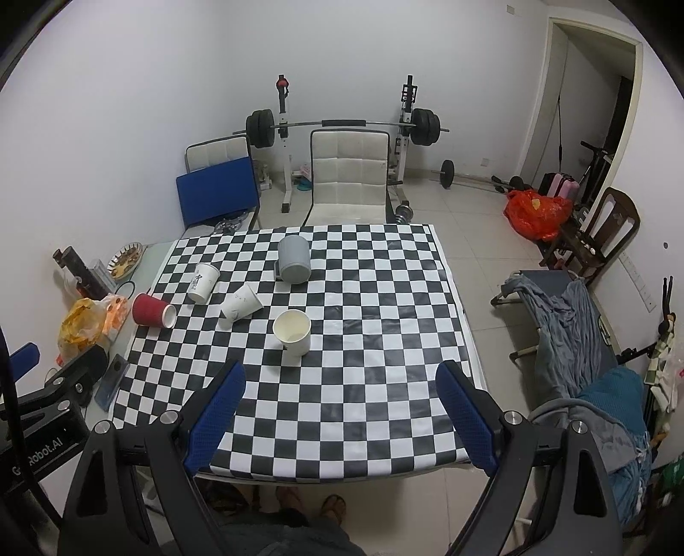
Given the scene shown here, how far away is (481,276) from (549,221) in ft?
3.073

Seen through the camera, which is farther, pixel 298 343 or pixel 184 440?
pixel 298 343

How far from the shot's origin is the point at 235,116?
6.015ft

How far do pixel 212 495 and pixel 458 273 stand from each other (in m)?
1.918

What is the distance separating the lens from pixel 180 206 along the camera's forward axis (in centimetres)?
126.7

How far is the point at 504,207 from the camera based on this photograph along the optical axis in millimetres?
2289

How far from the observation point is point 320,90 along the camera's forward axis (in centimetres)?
175.0

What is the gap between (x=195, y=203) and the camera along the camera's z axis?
1295mm

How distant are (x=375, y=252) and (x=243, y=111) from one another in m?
2.018

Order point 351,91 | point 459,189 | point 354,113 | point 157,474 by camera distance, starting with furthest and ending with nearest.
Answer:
point 459,189, point 354,113, point 351,91, point 157,474

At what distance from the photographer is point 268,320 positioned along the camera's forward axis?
62.8 cm

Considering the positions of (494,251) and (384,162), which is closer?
(384,162)

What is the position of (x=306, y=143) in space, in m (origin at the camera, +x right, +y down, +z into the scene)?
(-0.304, -1.346, 2.150)

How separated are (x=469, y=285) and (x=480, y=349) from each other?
1.582 feet

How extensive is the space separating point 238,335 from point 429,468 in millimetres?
522

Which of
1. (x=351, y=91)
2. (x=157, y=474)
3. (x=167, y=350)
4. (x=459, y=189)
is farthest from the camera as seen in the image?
(x=459, y=189)

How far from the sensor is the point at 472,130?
2.042 m

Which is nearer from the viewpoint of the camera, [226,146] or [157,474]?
[157,474]

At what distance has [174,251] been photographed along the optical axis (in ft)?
2.599

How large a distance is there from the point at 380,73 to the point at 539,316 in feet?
7.066

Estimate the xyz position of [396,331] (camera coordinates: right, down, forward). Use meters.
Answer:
(0.133, 0.098, 0.608)

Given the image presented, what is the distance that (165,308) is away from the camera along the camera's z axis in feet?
1.867

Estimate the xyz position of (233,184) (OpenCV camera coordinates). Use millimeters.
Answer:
(-597, -591, 1318)
